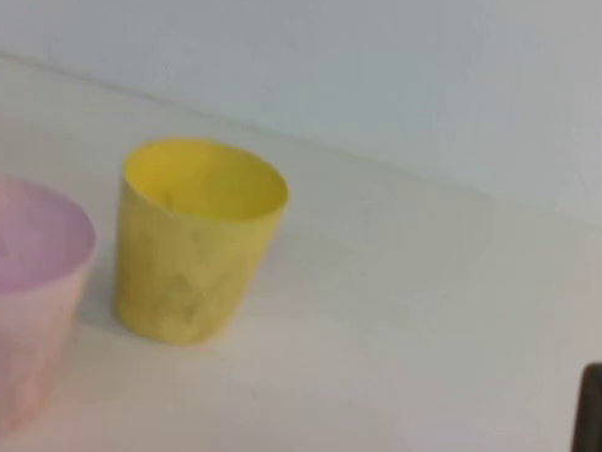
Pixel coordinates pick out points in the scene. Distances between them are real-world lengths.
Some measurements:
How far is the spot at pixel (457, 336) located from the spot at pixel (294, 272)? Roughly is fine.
0.10 metres.
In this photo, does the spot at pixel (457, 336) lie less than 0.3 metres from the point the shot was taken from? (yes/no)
No.
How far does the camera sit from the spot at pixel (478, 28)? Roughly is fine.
0.57 metres.
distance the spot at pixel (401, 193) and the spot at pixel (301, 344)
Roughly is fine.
0.22 metres.
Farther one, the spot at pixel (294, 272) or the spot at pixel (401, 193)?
The spot at pixel (401, 193).
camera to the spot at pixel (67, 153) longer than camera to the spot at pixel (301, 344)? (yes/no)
Yes.
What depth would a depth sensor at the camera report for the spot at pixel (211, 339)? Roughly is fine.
0.38 metres.
